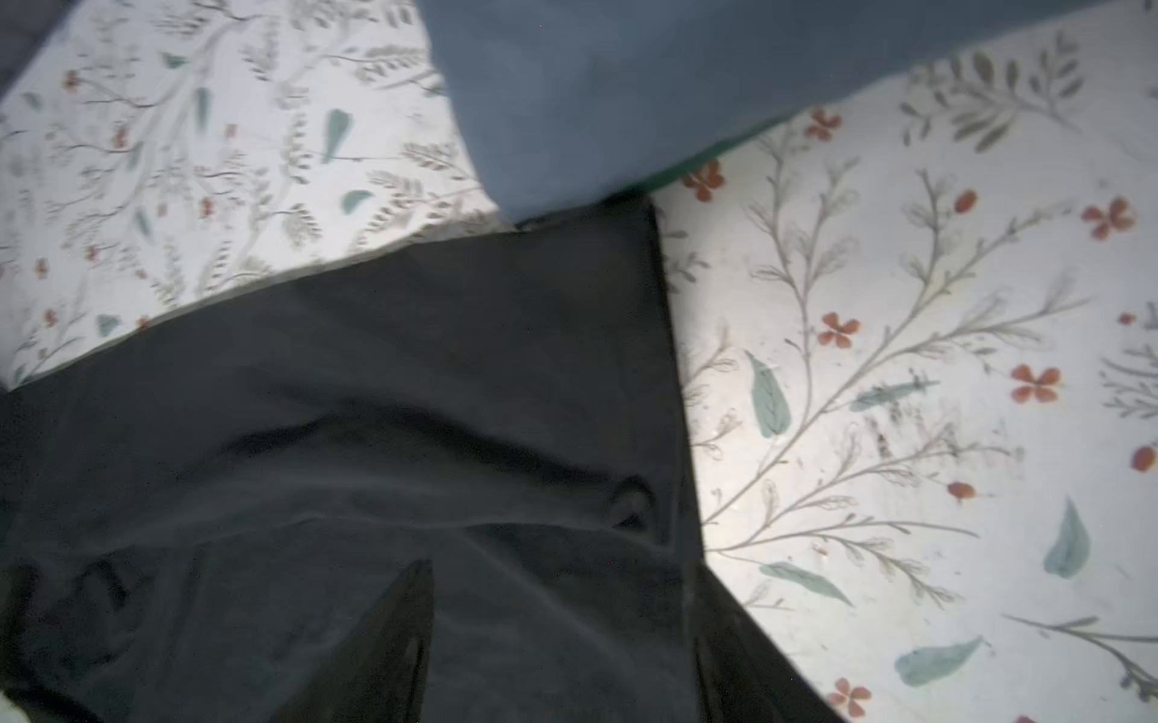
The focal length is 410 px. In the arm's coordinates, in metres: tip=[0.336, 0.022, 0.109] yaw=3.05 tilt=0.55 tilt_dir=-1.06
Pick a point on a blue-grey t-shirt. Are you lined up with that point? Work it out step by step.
Blue-grey t-shirt: at (626, 94)
Spot straight below the gripper: (621, 470)
Error right in the image ≈ 0.009 m
Error up in the image ≈ 0.128 m
Image right, in the arm's axes = (cos(yaw), sin(yaw)) = (cos(3.05), sin(3.05)) = (-0.996, 0.091)
Image up, in the arm's axes = (-sin(yaw), cos(yaw)) = (-0.091, -0.996)
Move = error right * image right + error up * image up = 0.009 * (-0.996, 0.091) + 0.128 * (-0.091, -0.996) = (-0.021, -0.127) m
Target = tip + move = (0.336, 0.022) + (-0.021, -0.127) = (0.315, -0.105) m
Distance to move = sqrt((-0.021)^2 + (-0.127)^2) = 0.129 m
Lined up (within 0.02 m)? 0.129 >= 0.02, so no
